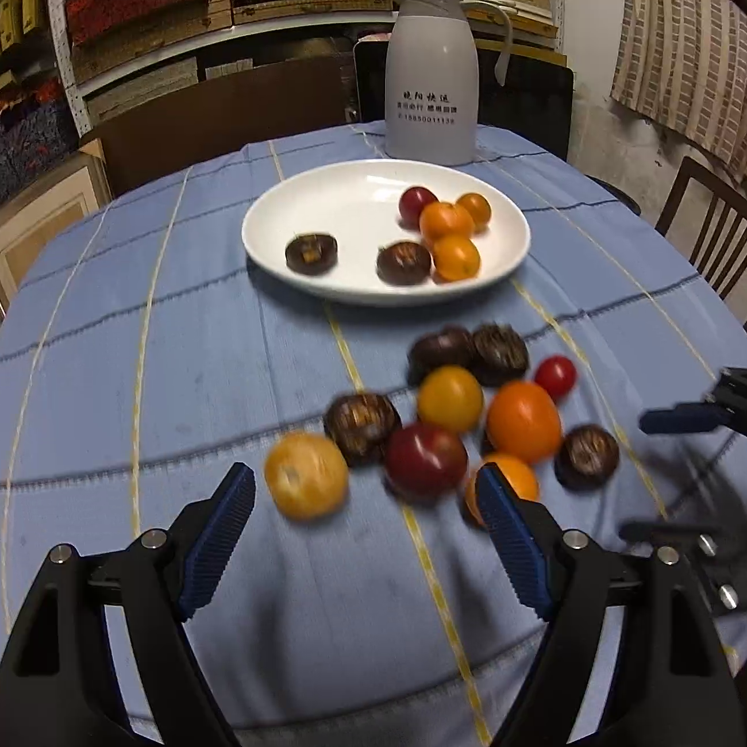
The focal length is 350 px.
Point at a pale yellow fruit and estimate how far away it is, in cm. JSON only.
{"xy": [306, 484], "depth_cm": 15.4}
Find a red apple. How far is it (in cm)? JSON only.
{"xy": [425, 460], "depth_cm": 15.4}
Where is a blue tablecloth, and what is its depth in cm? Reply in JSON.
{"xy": [197, 345], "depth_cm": 24.8}
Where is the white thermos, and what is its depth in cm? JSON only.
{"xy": [431, 81], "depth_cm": 33.2}
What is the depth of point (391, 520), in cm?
17.1
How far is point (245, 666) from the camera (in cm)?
12.4
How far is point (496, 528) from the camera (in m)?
0.09
